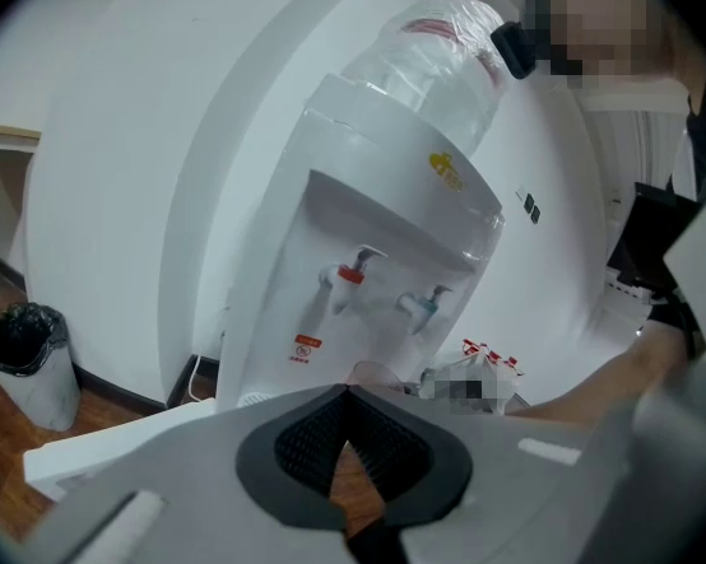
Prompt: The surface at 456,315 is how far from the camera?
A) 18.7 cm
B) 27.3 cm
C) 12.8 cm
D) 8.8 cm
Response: B) 27.3 cm

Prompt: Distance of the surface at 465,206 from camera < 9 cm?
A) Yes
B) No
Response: B) No

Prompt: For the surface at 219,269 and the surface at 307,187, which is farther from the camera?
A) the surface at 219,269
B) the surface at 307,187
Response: A) the surface at 219,269

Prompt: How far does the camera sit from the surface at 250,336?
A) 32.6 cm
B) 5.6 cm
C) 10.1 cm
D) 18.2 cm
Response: D) 18.2 cm

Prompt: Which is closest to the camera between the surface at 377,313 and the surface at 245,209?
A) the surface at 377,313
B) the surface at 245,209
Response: A) the surface at 377,313

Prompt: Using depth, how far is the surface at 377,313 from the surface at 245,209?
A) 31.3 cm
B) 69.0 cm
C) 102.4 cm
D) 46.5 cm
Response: D) 46.5 cm

